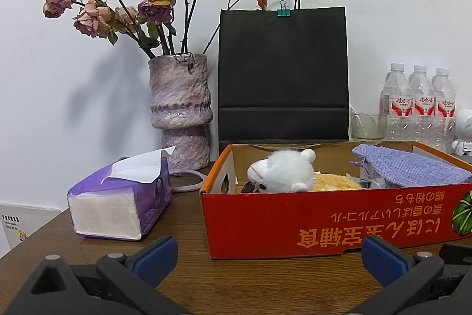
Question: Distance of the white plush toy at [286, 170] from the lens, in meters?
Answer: About 0.261 meters.

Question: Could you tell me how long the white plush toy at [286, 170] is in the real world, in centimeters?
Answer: I'd put the white plush toy at [286, 170] at 6.3 centimeters.

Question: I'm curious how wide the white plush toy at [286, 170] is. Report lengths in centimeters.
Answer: That'd be about 4.1 centimeters.

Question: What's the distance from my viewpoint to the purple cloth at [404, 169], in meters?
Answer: The camera is 0.332 meters from the purple cloth at [404, 169].

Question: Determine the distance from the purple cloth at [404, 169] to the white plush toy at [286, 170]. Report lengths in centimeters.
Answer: I get 16.7 centimeters.

